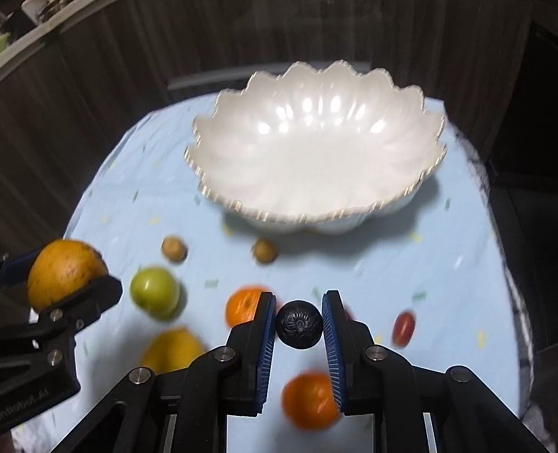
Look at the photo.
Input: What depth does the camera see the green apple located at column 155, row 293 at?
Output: about 22.5 centimeters
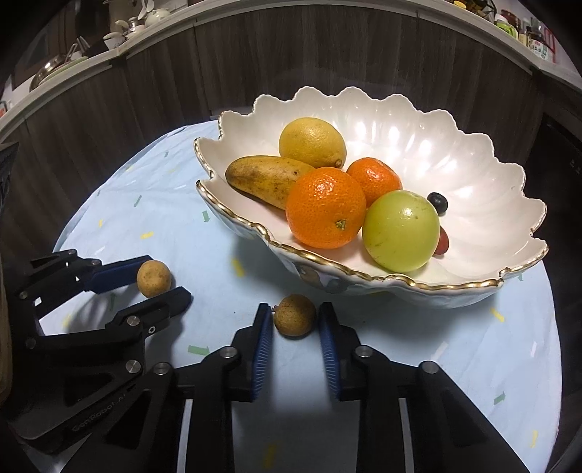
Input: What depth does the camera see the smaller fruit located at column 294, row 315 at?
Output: about 11.0 centimeters
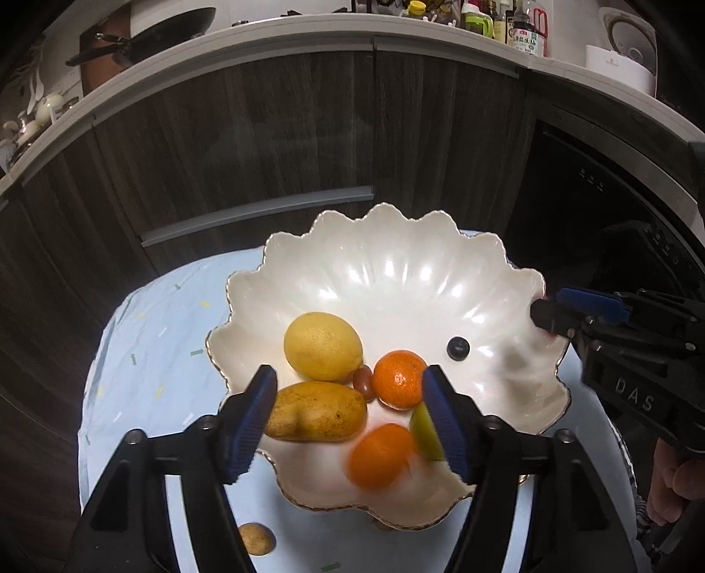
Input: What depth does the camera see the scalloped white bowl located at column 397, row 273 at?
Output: about 28.8 centimeters
